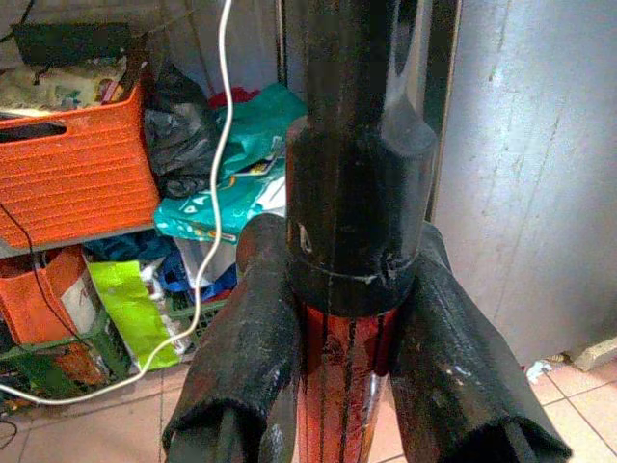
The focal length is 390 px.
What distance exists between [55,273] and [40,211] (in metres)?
0.156

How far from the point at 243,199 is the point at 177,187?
0.380 feet

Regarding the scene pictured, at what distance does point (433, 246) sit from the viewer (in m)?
0.079

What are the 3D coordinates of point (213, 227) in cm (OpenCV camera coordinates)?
(-15.6, -0.9, 64.2)

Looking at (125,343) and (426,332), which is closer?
(426,332)

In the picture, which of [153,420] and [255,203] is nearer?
[255,203]

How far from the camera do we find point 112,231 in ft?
2.257

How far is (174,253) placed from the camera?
0.797 metres

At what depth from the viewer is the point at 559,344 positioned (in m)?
0.816

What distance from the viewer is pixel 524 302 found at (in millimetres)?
690

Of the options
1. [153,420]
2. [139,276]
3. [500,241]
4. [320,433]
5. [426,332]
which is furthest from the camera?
[153,420]

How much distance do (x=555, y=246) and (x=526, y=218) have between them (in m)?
0.102

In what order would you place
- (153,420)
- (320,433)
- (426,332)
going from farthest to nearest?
1. (153,420)
2. (320,433)
3. (426,332)

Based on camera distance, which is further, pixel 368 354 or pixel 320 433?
pixel 320 433

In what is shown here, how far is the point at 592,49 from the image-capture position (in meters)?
0.434

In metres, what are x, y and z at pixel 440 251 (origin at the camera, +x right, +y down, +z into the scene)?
(0.026, 0.004, 0.079)

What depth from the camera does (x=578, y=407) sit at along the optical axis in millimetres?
832

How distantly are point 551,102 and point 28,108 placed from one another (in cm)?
72.2

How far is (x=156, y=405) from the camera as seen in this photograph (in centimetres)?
90.4

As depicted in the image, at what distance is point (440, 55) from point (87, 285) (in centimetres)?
75.8

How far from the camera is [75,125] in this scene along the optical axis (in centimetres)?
54.4

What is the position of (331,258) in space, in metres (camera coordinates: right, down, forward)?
(0.003, 0.004, 0.062)

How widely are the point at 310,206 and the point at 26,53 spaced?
0.891m
